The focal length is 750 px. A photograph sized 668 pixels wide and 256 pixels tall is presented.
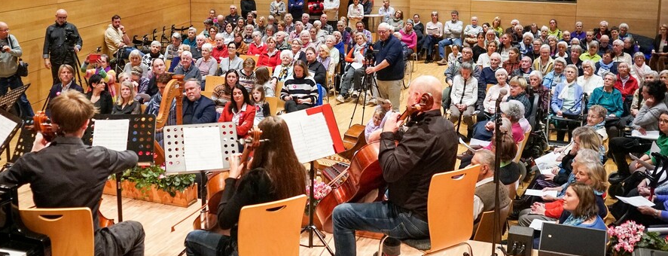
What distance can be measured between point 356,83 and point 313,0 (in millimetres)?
5872

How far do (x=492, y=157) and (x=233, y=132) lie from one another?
1800 millimetres

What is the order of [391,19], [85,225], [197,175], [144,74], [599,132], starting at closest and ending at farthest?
1. [85,225]
2. [197,175]
3. [599,132]
4. [144,74]
5. [391,19]

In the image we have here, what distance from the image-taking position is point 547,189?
19.7 feet

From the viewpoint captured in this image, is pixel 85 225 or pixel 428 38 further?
pixel 428 38

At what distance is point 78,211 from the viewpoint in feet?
10.2

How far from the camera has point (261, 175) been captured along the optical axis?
11.2 ft

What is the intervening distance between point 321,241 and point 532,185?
231cm

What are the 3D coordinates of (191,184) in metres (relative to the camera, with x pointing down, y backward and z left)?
(0.45, -5.89, 1.13)

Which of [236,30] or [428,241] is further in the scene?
[236,30]

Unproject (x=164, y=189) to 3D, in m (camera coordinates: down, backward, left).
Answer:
(0.49, -5.90, 1.35)

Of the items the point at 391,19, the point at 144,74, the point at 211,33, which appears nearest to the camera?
the point at 144,74

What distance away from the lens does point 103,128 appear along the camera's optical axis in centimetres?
415

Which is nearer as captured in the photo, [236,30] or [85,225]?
[85,225]

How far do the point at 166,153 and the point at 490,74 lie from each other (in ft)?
19.2

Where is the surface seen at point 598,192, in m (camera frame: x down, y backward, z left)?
(0.43, -5.11, -1.78)

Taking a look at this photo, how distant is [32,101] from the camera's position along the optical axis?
414 inches

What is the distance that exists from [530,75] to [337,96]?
3.24 metres

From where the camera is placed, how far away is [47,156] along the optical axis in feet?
10.3

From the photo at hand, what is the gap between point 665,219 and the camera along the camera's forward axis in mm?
5306

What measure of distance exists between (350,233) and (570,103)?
17.5ft

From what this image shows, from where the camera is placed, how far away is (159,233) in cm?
531

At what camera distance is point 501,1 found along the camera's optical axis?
1527cm
